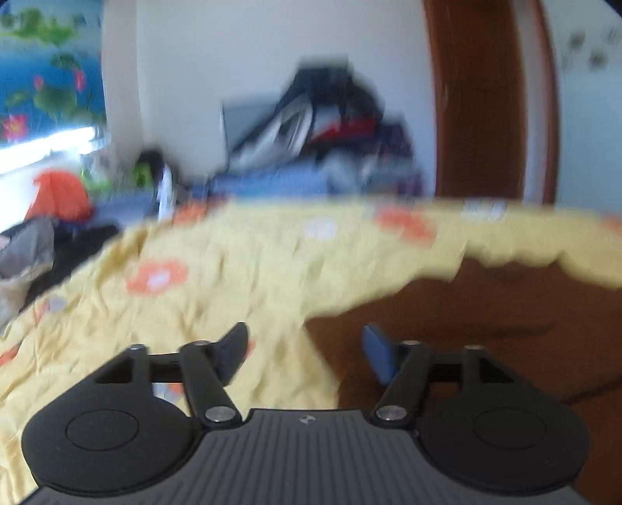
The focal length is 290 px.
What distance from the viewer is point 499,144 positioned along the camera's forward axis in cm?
191.7

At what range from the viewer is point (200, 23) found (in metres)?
1.85

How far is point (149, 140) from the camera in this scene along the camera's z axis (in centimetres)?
242.4

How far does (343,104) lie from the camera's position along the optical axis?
5.341 feet

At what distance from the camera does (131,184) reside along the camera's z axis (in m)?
2.02

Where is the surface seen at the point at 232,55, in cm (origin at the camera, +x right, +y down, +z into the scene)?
(-61.6, -172.0, 197.5)

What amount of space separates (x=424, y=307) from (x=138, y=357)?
0.23 metres

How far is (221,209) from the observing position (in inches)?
24.80

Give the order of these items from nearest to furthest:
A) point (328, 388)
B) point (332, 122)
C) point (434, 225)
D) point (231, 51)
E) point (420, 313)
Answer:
1. point (328, 388)
2. point (420, 313)
3. point (434, 225)
4. point (332, 122)
5. point (231, 51)

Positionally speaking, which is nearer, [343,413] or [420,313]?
[343,413]

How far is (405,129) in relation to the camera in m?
1.91

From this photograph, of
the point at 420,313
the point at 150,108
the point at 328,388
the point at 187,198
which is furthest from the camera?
the point at 150,108

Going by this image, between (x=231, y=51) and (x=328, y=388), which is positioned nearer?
(x=328, y=388)

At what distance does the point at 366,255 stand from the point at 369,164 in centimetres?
158.8

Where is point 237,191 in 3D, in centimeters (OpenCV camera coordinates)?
(-21.6, -21.1, 89.0)

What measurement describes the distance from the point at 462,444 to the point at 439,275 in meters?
0.27

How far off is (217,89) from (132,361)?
103.62 inches

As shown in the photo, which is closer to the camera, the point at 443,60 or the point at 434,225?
the point at 434,225

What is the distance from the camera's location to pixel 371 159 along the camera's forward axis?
5.892 feet

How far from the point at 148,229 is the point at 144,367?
0.50m

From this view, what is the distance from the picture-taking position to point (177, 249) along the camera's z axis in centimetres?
44.7

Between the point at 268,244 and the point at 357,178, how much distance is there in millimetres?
1518

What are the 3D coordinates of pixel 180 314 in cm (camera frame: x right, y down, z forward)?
(-13.3, 6.1, 28.7)
